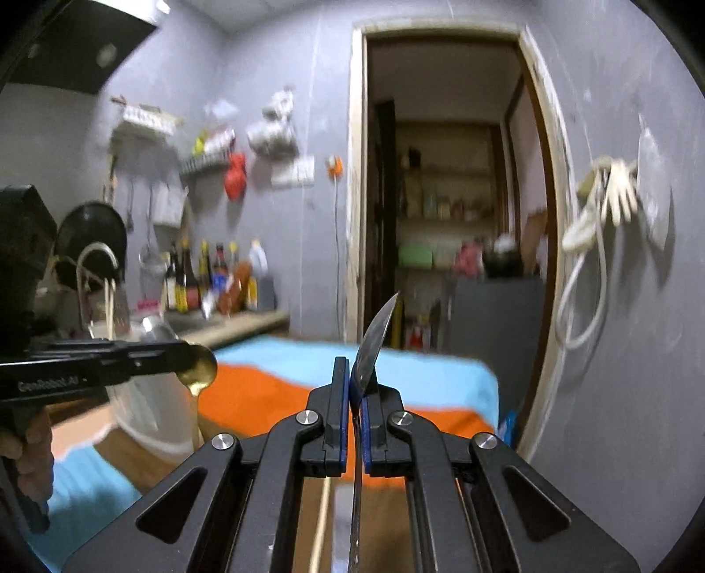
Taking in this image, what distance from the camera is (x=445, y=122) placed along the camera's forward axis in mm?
1754

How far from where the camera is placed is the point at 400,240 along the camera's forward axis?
2.097 metres

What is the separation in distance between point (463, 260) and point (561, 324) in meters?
1.073

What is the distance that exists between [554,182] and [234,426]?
3.508 feet

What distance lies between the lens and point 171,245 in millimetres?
953

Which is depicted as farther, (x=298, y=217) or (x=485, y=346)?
(x=485, y=346)

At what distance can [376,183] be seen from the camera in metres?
1.547

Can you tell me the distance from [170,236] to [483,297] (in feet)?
4.479

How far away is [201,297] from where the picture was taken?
0.904 meters

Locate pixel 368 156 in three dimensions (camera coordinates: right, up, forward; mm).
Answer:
(65, 483, 860)

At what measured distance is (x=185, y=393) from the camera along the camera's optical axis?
0.223 meters

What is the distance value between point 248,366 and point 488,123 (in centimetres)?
229.4

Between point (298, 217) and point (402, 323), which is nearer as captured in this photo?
point (298, 217)

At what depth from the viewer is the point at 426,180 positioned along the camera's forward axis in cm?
197.8

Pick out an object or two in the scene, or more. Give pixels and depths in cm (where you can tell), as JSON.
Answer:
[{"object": "silver spoon", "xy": [375, 340]}, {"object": "golden spoon", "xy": [198, 368], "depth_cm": 14.2}]

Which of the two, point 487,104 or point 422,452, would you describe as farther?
point 487,104

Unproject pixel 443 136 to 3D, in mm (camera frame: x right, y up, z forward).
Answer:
(770, 1299, 1866)

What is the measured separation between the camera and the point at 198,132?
38.45 inches
